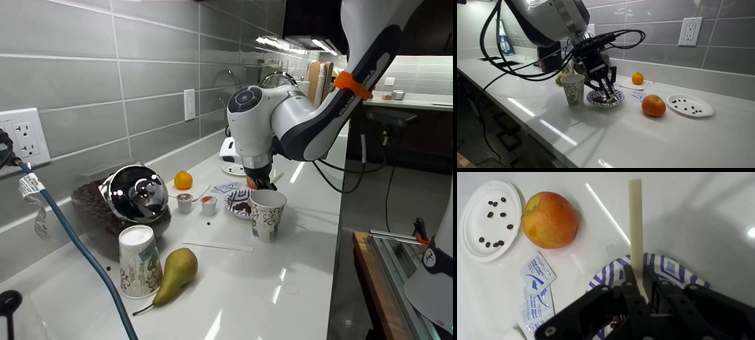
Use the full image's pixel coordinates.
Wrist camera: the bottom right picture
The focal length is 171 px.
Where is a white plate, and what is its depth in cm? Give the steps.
Position in the image: (471, 225)
Opposite edges: (481, 261), (499, 181)
Span in pixels = sqrt((499 - 481)^2 + (261 - 181)^2) = 82 px
Physical span: about 15.8 cm
Depth = focal length * physical span / span in pixels = 171 * 15.8 / 82 = 32.9 cm
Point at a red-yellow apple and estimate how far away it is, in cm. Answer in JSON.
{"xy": [550, 221], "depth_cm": 21.3}
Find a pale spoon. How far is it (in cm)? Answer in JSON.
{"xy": [635, 214], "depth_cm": 14.7}
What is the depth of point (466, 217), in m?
0.348
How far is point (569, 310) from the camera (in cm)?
9.9
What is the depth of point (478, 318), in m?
0.314
